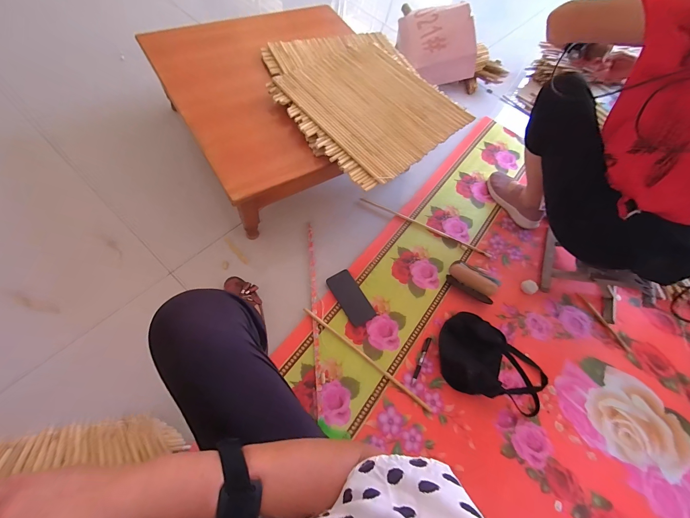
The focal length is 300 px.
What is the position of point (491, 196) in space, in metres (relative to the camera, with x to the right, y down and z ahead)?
(0.567, -0.243, 1.143)

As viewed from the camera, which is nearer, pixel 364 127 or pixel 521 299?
pixel 364 127

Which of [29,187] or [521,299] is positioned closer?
[521,299]

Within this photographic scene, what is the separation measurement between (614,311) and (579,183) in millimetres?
508

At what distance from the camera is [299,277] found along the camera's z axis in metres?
1.059

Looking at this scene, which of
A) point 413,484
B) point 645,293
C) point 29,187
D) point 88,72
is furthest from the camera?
point 88,72

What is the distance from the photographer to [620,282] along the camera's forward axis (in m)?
0.909

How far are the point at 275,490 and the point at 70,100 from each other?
5.657 ft

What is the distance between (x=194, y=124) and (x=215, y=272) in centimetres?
41.9

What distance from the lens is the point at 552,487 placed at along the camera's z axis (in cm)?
74.3

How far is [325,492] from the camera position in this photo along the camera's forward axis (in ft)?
0.913

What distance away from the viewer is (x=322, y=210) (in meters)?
1.044

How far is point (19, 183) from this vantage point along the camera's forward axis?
1.044m

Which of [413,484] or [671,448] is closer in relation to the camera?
[413,484]

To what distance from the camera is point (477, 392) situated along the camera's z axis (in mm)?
776

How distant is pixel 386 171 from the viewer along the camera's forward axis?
2.520ft

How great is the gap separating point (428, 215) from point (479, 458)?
0.734 meters

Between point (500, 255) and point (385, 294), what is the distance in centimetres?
44.8

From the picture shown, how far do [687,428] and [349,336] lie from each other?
996 mm

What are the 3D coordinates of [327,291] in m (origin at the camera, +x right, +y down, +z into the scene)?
(-0.052, 0.097, 0.878)

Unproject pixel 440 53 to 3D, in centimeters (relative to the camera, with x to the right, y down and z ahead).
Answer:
(41.0, -87.8, 126.4)

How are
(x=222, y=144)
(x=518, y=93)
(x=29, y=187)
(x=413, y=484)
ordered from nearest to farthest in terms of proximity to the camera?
(x=413, y=484), (x=222, y=144), (x=29, y=187), (x=518, y=93)

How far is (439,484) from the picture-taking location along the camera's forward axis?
0.242 meters
